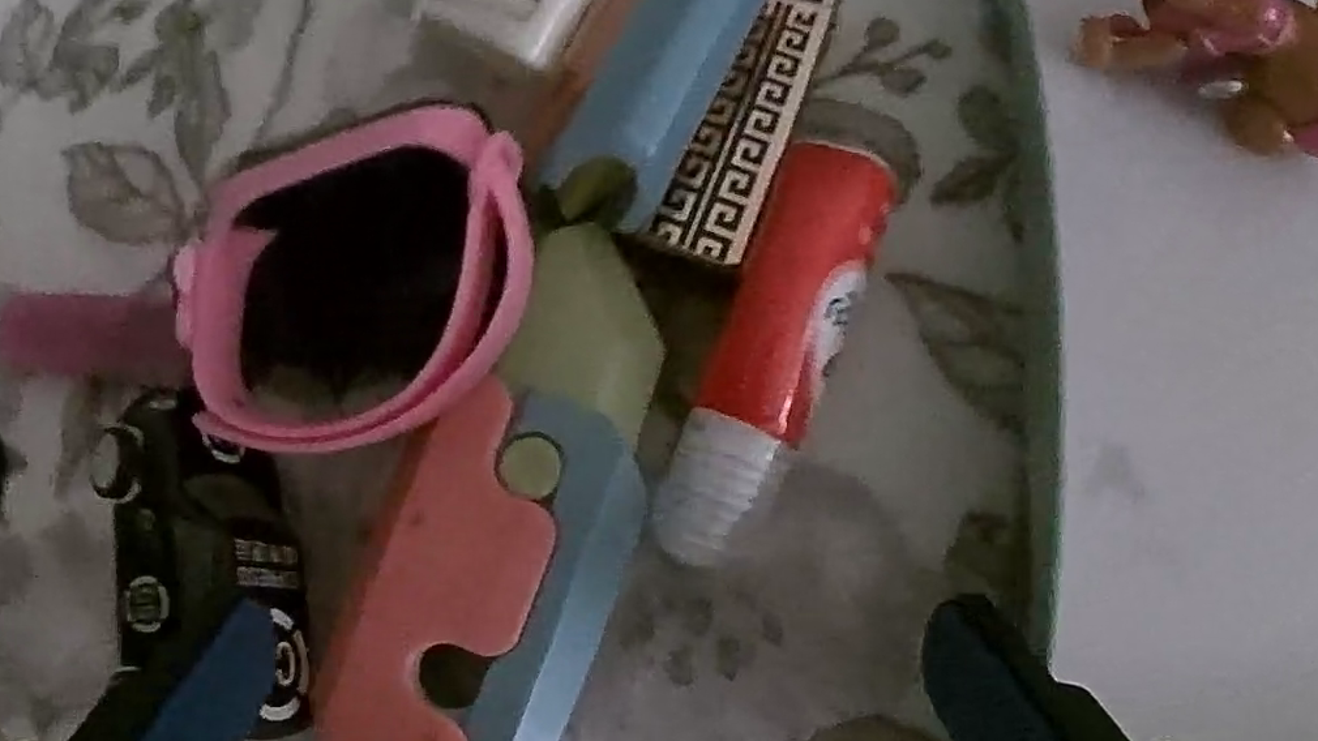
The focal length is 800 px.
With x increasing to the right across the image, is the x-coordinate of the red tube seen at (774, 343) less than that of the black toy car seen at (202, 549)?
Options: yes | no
no

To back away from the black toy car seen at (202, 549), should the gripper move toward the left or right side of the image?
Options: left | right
right

